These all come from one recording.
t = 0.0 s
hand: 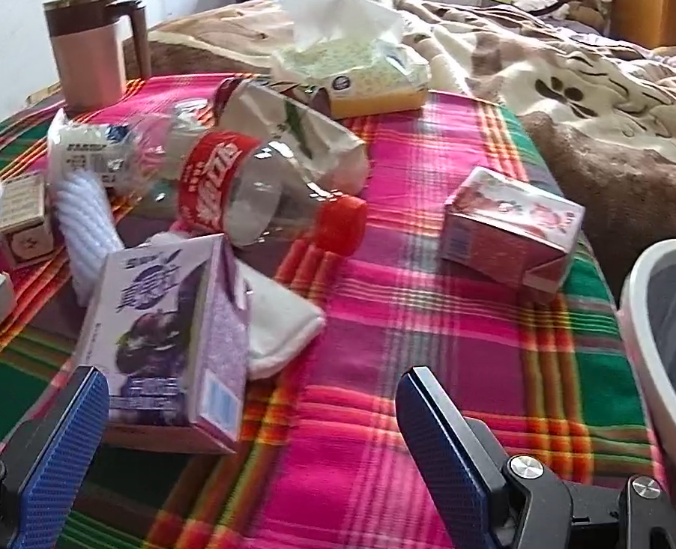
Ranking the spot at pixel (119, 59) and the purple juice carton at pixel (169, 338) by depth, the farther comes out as the spot at pixel (119, 59).
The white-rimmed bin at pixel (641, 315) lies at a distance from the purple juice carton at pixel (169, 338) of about 239 mm.
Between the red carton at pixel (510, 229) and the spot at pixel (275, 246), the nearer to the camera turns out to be the red carton at pixel (510, 229).
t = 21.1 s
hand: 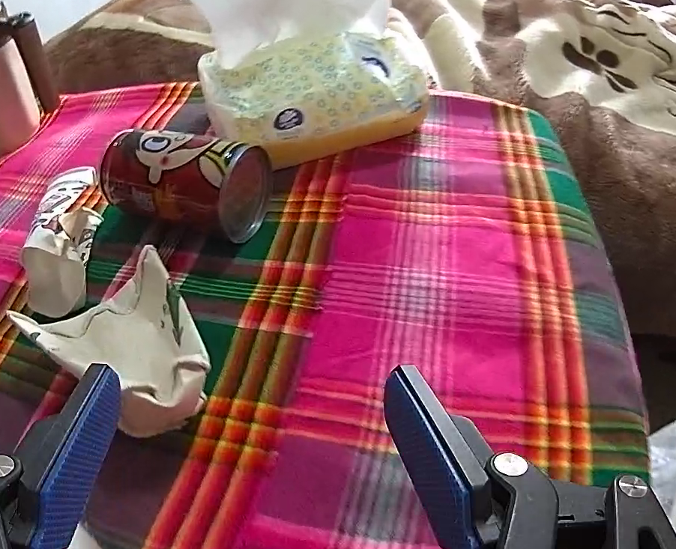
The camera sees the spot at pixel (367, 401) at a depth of 174 mm.
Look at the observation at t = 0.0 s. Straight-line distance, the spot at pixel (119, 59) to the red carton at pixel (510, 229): 443 mm.
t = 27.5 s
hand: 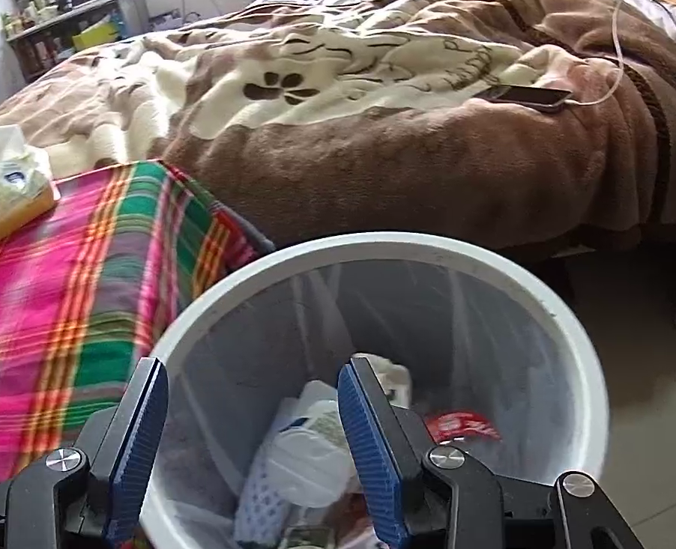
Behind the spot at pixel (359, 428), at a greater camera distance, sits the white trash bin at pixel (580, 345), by 110 mm.
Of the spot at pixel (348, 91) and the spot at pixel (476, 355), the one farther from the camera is the spot at pixel (348, 91).
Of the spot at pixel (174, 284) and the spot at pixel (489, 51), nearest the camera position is the spot at pixel (174, 284).
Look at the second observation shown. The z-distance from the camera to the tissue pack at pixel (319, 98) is 246 mm.
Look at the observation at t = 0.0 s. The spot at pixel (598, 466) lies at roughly 154 mm from the camera.
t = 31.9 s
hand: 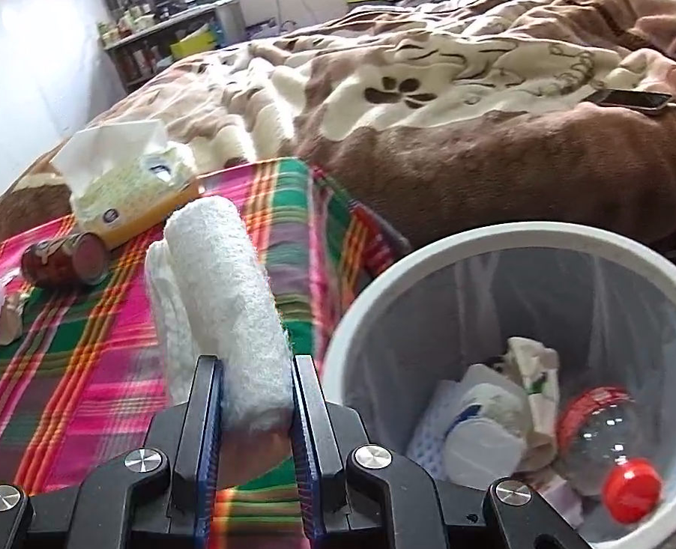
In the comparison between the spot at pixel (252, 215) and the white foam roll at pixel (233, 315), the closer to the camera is the white foam roll at pixel (233, 315).
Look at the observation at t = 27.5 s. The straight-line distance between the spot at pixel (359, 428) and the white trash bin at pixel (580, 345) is 163 mm.
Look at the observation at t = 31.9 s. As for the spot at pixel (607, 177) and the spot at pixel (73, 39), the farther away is the spot at pixel (73, 39).
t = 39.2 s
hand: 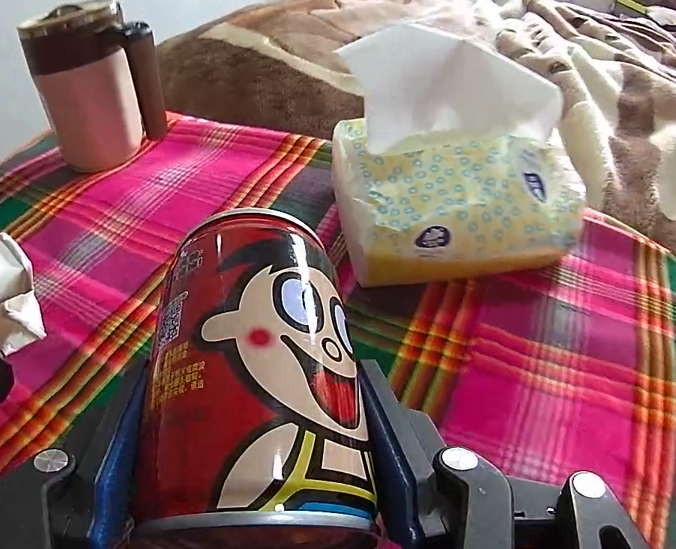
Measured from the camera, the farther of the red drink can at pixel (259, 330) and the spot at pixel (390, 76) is the spot at pixel (390, 76).
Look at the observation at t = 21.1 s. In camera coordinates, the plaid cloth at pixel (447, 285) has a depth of 209 mm.
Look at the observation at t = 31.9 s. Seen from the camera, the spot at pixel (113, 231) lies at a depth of 418 mm.
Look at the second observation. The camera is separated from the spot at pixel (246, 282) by 215 mm.
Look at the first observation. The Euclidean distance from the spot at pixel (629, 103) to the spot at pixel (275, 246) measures 784 mm.
